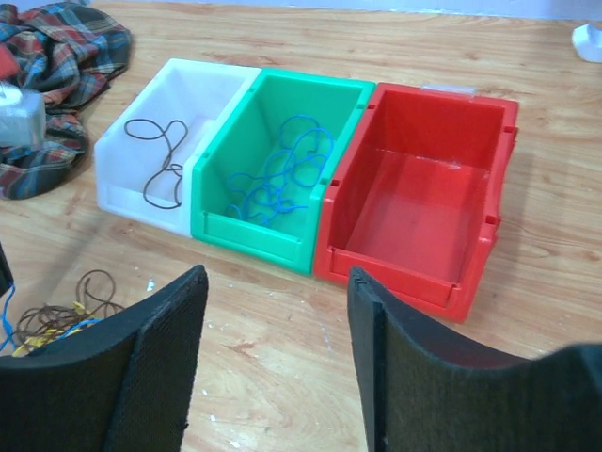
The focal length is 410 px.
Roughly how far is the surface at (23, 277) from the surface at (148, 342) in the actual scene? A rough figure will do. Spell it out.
Forty-two centimetres
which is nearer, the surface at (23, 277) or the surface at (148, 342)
The surface at (148, 342)
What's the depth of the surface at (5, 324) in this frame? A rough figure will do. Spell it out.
Thirty-nine centimetres
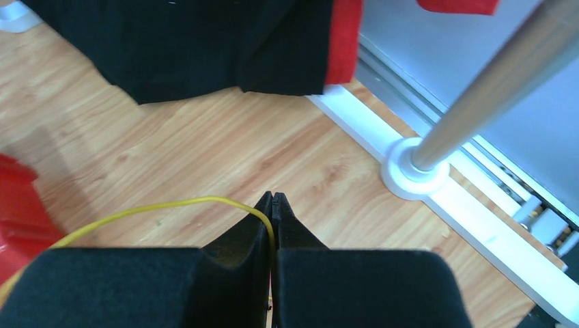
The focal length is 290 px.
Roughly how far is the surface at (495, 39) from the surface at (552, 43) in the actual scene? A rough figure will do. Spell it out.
Twenty centimetres
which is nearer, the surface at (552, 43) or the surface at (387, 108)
The surface at (552, 43)
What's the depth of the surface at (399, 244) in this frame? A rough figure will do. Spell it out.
Twenty-eight centimetres
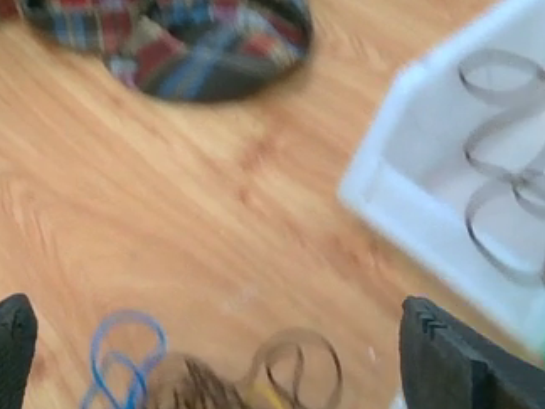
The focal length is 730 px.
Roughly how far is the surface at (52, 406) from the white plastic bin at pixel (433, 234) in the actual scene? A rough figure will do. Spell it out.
Nineteen centimetres
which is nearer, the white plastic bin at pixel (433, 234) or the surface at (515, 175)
The white plastic bin at pixel (433, 234)
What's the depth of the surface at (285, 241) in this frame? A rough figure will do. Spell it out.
Thirty-eight centimetres
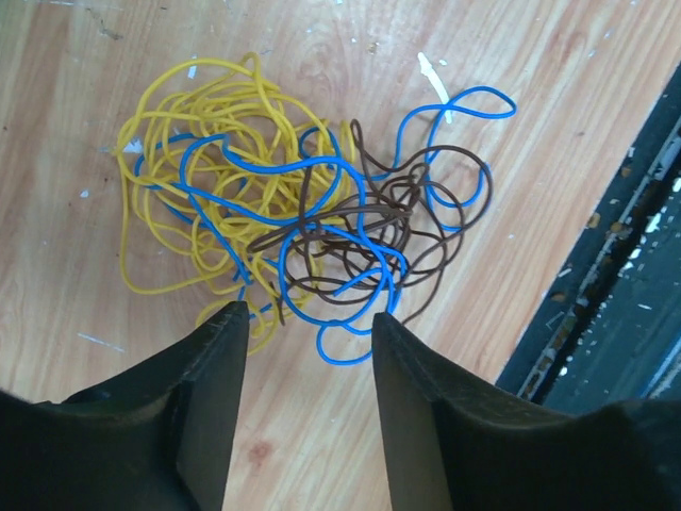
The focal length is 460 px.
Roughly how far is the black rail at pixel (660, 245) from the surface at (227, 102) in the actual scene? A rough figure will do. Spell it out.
Twenty-five centimetres
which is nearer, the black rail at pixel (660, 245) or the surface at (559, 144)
The surface at (559, 144)
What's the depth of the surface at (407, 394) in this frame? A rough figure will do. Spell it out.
Nine centimetres
